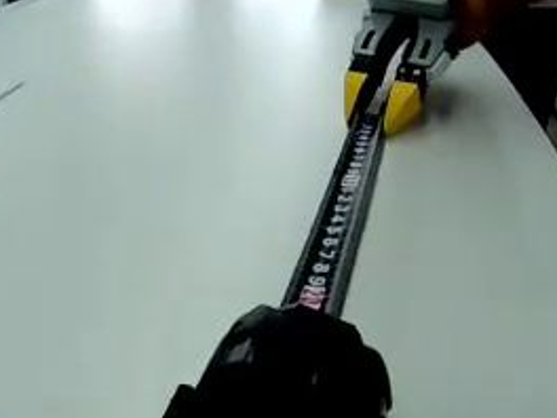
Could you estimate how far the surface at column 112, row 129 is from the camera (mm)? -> 342 mm
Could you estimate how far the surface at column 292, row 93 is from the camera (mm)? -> 410 mm
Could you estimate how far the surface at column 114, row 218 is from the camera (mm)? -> 251 mm
